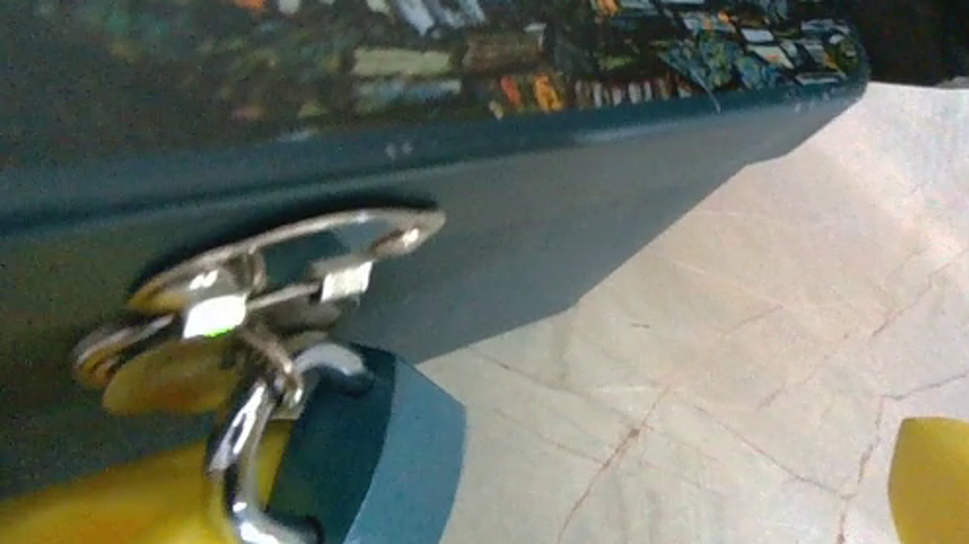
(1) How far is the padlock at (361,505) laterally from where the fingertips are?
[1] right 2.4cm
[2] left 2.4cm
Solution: 2
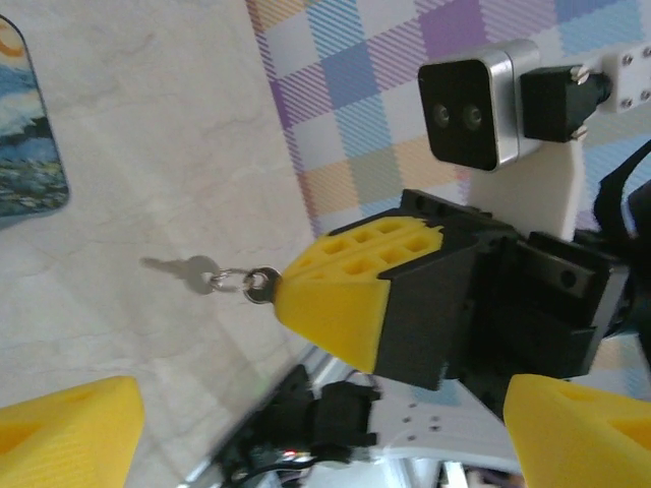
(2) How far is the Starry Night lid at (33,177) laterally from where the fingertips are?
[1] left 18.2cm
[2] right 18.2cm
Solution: 1
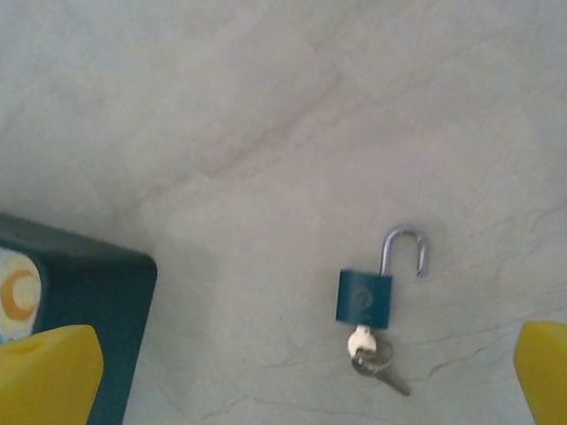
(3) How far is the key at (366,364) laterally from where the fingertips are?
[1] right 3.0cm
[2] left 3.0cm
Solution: 1
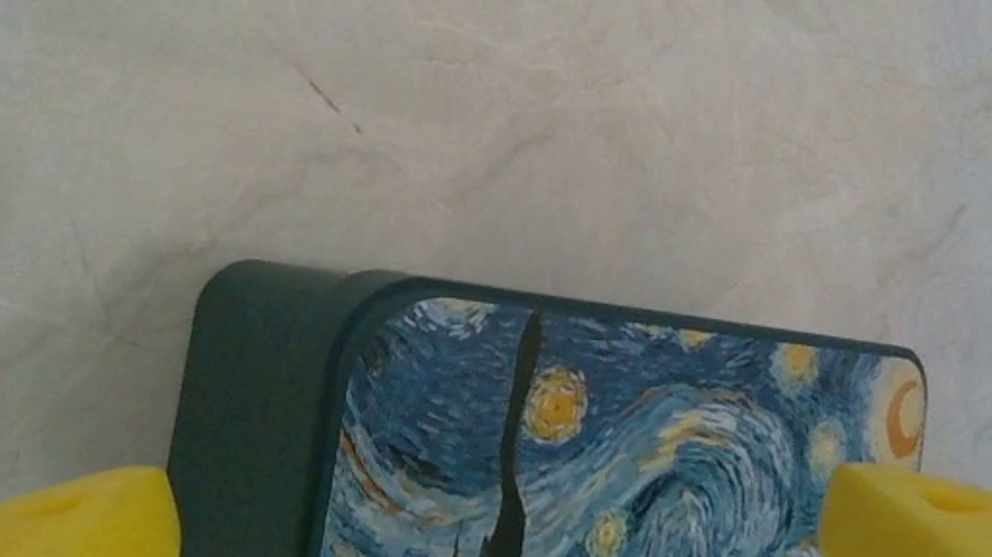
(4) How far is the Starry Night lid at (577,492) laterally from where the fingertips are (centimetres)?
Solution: Right 1.3cm
